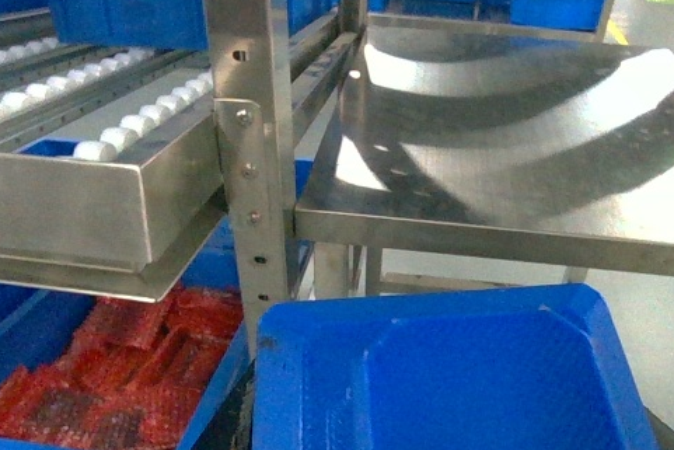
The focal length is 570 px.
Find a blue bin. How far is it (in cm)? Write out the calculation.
Pixel: (439, 425)
Edges: (254, 423), (648, 423)
Size in the image = 648 - 254 = 394 px
True size ≈ 4.5 cm
Distance = focal length * true size / size in the image = 570 * 4.5 / 394 = 6.5 cm
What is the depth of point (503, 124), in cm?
73.2
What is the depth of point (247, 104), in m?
0.441
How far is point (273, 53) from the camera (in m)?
0.420
